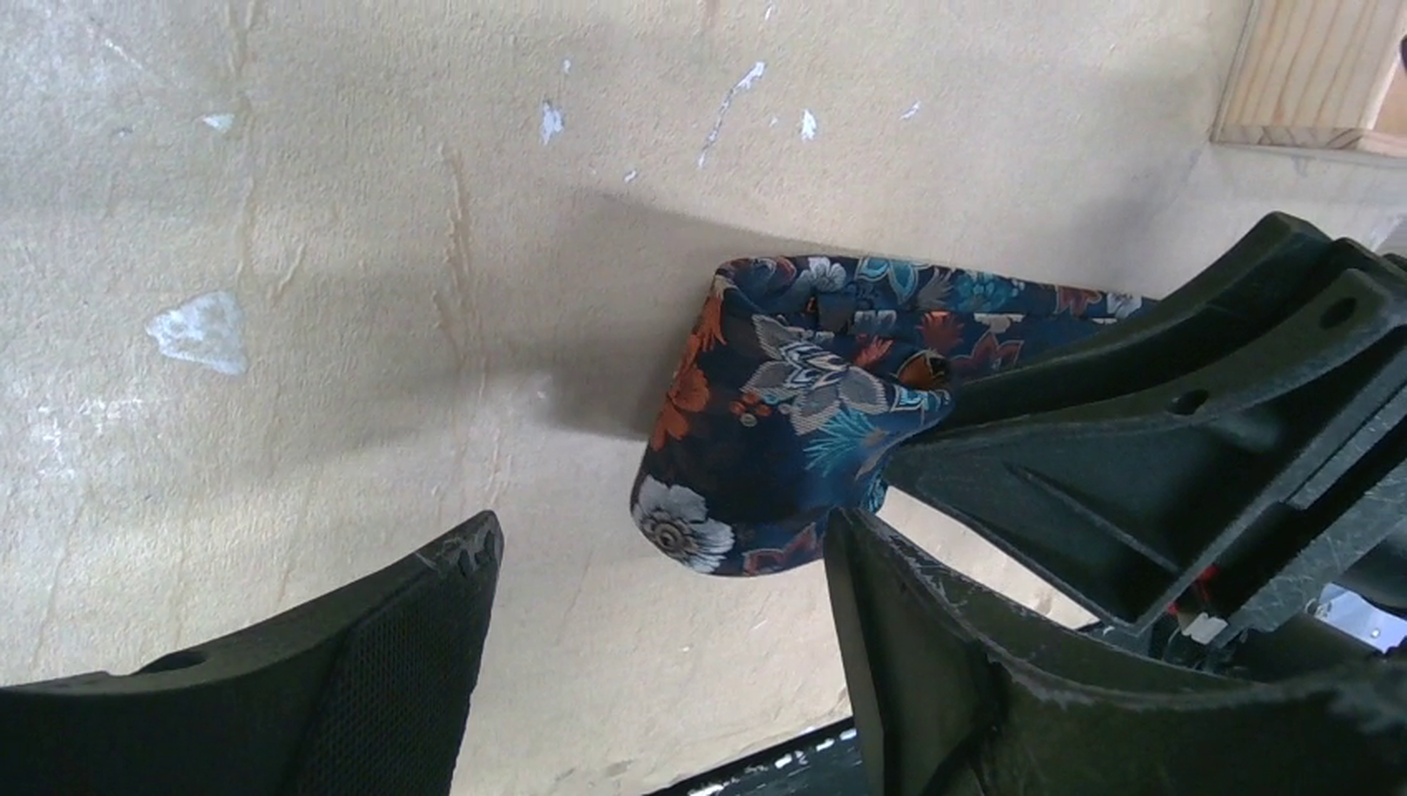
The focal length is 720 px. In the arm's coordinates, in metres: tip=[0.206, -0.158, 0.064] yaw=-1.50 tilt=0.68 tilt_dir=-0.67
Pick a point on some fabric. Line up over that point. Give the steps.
Fabric: at (798, 380)
Spot straight below the gripper: (635, 482)
Gap right in the picture: about 0.034 m
Gap up in the picture: about 0.025 m
Picture right, in the arm's axes = (cos(yaw), sin(yaw)) = (cos(-1.50), sin(-1.50)) = (0.071, -0.997)
Picture up, in the arm's axes = (-sin(yaw), cos(yaw)) = (0.997, 0.071)
Move = gap right * picture right + gap up * picture up = 0.034 * (0.071, -0.997) + 0.025 * (0.997, 0.071) = (0.027, -0.032) m
Goal = tip + move = (0.206, -0.158) + (0.027, -0.032) = (0.233, -0.190) m
Length of the move = sqrt(0.027^2 + (-0.032)^2) = 0.042 m
Lined up to begin with (within 0.02 m)? 0.042 >= 0.02, so no
